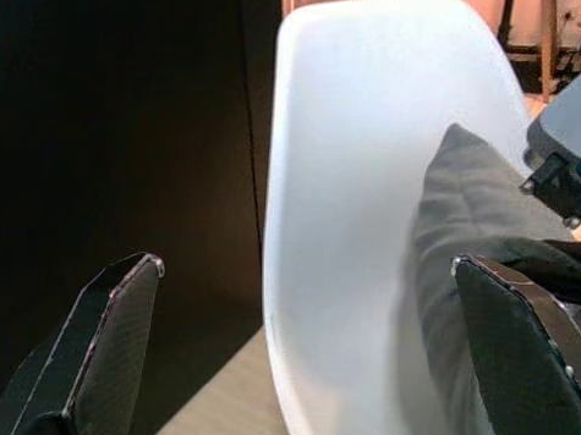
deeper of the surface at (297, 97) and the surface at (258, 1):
The surface at (258, 1)
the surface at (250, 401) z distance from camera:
93 cm
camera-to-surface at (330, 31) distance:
49 cm
